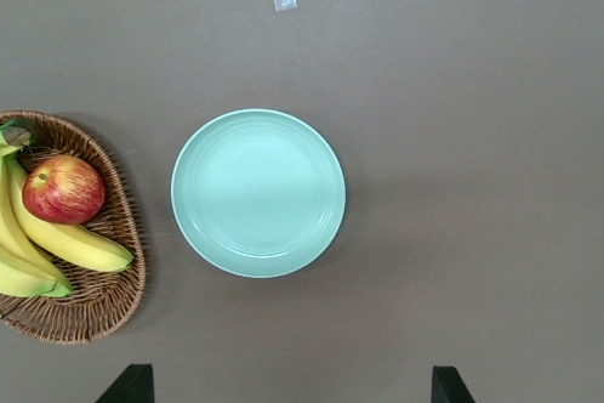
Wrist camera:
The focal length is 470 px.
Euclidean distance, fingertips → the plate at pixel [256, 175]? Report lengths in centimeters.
40.2
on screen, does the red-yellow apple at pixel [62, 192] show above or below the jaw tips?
above
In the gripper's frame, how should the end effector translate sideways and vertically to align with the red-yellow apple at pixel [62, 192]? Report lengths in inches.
left 10.2, then up 1.6
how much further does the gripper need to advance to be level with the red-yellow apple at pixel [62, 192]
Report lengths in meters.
0.319
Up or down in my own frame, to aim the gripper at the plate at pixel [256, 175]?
up
